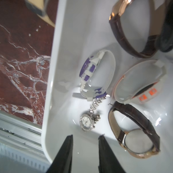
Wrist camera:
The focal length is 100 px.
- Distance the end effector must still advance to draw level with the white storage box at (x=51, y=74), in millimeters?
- 20 millimeters
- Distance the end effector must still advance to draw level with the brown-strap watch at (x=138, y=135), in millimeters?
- 38 millimeters
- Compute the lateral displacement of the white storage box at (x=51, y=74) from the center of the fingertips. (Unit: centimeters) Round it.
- 3 centimeters to the left
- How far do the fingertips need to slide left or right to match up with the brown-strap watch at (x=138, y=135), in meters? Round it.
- 0.08 meters to the right
